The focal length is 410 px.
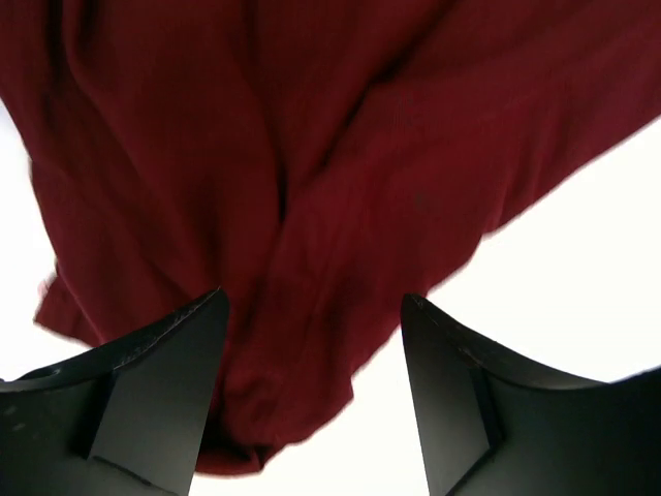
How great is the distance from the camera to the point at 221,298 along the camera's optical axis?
0.144 m

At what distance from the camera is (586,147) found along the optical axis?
160 millimetres

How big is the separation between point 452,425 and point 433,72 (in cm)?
11.1

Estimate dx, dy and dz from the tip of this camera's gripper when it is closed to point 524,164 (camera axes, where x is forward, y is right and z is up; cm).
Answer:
(1.0, 8.4, 5.2)

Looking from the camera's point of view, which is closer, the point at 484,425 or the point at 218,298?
the point at 484,425

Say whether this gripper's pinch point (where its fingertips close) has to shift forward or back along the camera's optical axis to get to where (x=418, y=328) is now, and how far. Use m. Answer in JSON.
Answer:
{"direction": "back", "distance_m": 0.029}

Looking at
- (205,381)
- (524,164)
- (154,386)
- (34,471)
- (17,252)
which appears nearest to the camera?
(34,471)

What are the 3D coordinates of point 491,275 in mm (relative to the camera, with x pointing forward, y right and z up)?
(194, 79, -10)

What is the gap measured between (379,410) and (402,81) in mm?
160

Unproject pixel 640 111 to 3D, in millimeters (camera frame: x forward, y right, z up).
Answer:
(157, 124, 56)

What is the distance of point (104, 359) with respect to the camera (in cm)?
8.5

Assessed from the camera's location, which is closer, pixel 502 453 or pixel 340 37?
pixel 502 453

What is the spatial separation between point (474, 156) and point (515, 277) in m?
0.072

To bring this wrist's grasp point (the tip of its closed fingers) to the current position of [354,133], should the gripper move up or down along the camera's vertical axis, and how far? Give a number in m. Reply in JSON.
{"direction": "up", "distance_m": 0.058}

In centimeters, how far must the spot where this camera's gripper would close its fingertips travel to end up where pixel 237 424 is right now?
6.8

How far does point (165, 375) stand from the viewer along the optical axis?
3.80 inches

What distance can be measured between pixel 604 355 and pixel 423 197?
13.8 centimetres

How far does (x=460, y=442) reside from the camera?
0.083 m

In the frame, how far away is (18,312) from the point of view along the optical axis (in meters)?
0.196

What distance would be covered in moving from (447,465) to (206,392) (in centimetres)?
7.5

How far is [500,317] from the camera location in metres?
0.200

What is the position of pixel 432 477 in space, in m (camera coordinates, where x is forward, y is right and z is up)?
(0.106, 0.028, -0.059)

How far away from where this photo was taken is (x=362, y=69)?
0.431 feet

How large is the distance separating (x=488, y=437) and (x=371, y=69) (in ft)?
0.371

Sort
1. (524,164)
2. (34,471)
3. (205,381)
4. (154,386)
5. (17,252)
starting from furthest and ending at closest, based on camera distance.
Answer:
(17,252) > (524,164) > (205,381) > (154,386) > (34,471)

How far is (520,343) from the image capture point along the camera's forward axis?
0.667ft

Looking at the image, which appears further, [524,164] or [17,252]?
[17,252]
